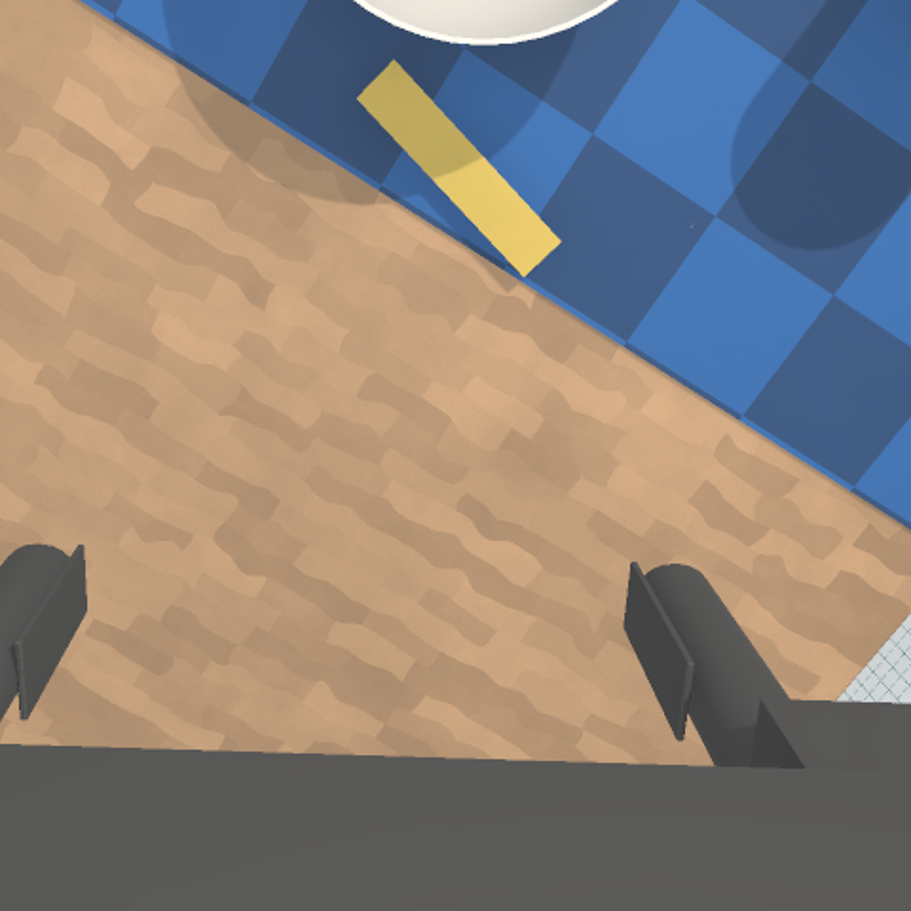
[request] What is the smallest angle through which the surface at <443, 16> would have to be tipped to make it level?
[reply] 64 deg
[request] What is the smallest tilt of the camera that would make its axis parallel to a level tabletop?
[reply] 72 deg
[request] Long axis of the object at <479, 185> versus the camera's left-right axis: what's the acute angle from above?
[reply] 47 deg
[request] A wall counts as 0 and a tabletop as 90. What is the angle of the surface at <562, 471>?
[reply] 90 deg
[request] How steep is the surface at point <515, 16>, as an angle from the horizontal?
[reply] 65 deg
